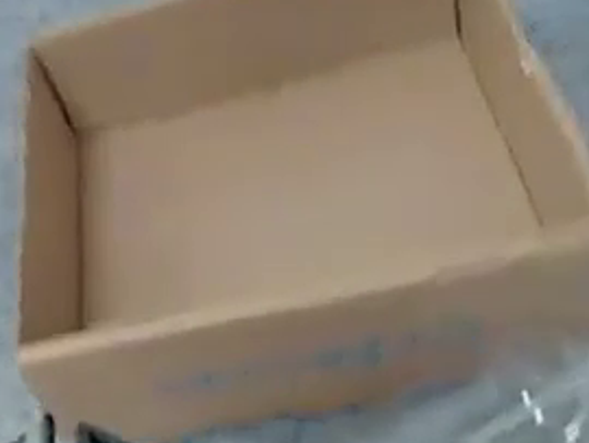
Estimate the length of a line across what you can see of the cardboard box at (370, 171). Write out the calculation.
Physical span ≈ 18.4 cm
Edges: (21, 274), (569, 114)
Span in pixels = √((569 - 21)² + (274 - 114)²) = 571 px
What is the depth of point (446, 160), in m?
0.366
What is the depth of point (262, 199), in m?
0.387
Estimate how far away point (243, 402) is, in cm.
31.5
